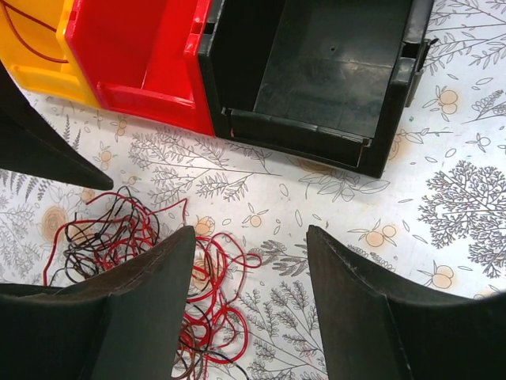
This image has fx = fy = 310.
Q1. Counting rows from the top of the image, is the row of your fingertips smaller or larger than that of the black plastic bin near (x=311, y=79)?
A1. larger

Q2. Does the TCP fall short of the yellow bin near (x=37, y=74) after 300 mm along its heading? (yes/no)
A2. no

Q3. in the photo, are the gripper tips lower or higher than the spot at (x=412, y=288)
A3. higher

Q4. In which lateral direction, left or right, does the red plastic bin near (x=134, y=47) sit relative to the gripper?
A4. left

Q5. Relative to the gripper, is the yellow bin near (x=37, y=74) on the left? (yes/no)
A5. yes

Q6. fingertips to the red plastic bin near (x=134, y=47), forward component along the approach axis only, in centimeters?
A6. ~19.5 cm

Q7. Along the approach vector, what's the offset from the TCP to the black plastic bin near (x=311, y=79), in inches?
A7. ~5.4 in

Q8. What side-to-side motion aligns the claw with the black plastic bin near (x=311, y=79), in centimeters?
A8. 4.6 cm right

